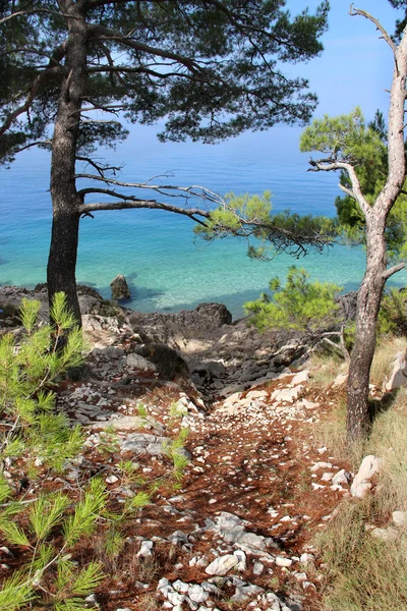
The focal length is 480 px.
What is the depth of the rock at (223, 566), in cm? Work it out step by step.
Edge pixels: (209, 575), (235, 555)
Physical size ≈ 25.2 cm
Size in pixels = sqrt((235 - 209)^2 + (575 - 555)^2) = 33 px
Depth = focal length * physical size / size in pixels = 480 * 25.2 / 33 = 366.5 cm
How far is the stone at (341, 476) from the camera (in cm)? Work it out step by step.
Edge pixels: (331, 478), (350, 478)
Physical size ≈ 20.3 cm
Size in pixels = 350 - 331 = 19 px
Depth = focal length * physical size / size in pixels = 480 * 20.3 / 19 = 512.8 cm
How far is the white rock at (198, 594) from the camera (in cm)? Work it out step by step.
Edge pixels: (187, 593), (208, 594)
Physical size ≈ 14.6 cm
Size in pixels = sqrt((208 - 187)^2 + (594 - 593)^2) = 21 px
Depth = focal length * physical size / size in pixels = 480 * 14.6 / 21 = 333.7 cm
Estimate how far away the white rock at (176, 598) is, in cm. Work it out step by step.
Edge pixels: (167, 598), (184, 598)
Physical size ≈ 11.9 cm
Size in pixels = 184 - 167 = 17 px
Depth = focal length * physical size / size in pixels = 480 * 11.9 / 17 = 336.0 cm
